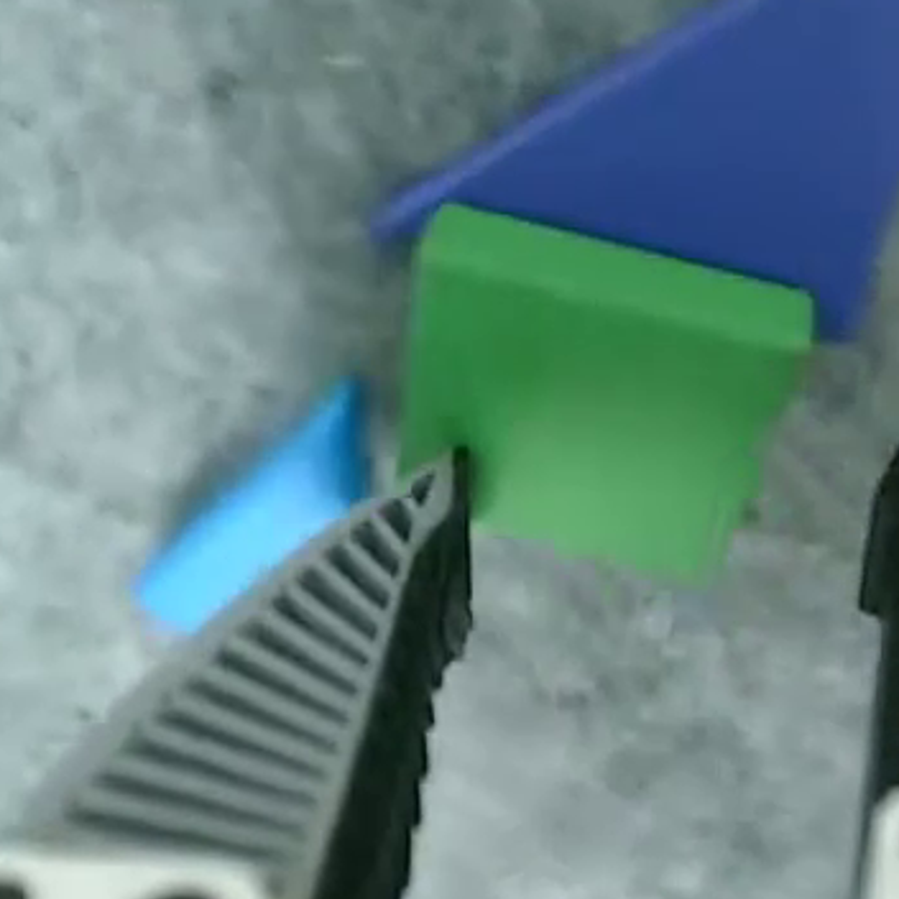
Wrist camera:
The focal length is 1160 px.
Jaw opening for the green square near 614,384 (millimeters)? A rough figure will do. 35
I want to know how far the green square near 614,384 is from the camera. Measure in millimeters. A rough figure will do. 111
